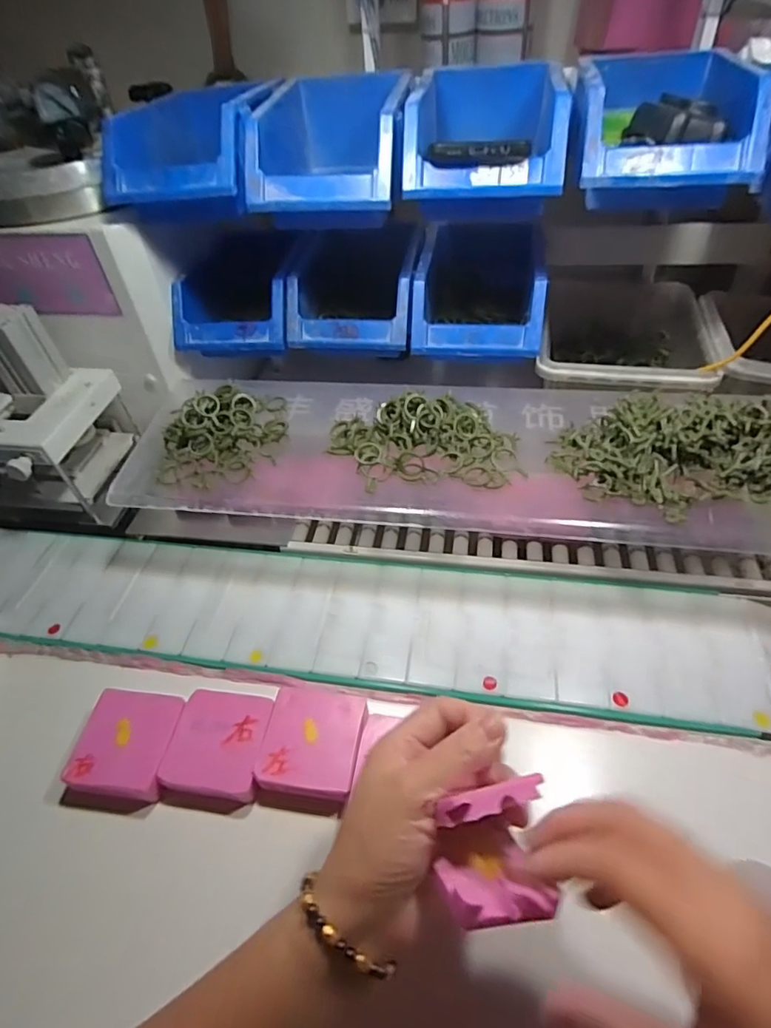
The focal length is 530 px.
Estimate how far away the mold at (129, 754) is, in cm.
39.1
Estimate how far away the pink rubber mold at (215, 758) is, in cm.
38.6
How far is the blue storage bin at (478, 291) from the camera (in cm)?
54.2
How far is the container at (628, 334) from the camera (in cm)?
57.1
